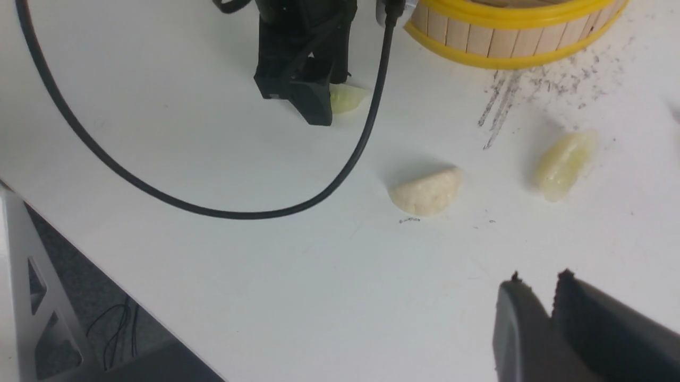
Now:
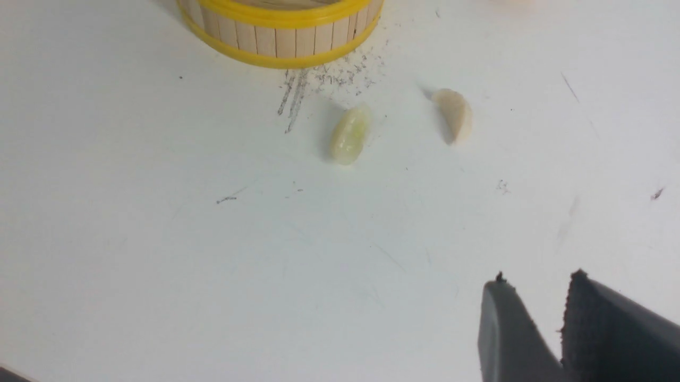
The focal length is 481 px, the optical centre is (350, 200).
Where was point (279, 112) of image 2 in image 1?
[480, 123]
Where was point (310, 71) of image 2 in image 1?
[525, 73]
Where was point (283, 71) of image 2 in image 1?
[492, 71]
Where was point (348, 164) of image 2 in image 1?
[556, 198]
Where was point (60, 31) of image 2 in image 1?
hidden
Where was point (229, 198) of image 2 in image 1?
[413, 218]
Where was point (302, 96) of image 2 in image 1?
[509, 105]
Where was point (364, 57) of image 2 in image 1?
[597, 59]
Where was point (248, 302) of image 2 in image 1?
[420, 339]
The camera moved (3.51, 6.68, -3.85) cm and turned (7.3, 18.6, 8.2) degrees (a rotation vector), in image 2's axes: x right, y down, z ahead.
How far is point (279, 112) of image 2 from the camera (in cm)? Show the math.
Match in image 1: (480, 123)
Lens distortion: small
Without the rotation = (480, 123) rotated by (-7.3, -18.6, -8.2) degrees = (313, 181)
Shift in y = 181 - 112 = 69 px
Pixels from centre = 181 - 200 = -19 px
Depth = (focal length · move down - pixels from centre · move ahead) / shift = (481 · 6.68 - (-19) · (-3.85)) / 69 = (3213.08 - 73.15) / 69 = 3139.93 / 69 = 45.5 cm
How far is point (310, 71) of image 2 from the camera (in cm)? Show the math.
Match in image 1: (525, 73)
Lens distortion: small
Without the rotation = (525, 73) rotated by (-7.3, -18.6, -8.2) degrees = (346, 131)
Shift in y = 131 - 71 = 60 px
Pixels from centre = 131 - 200 = -69 px
Depth = (focal length · move down - pixels from centre · move ahead) / shift = (481 · 6.68 - (-69) · (-3.85)) / 60 = (3213.08 - 265.65) / 60 = 2947.43 / 60 = 49.1 cm
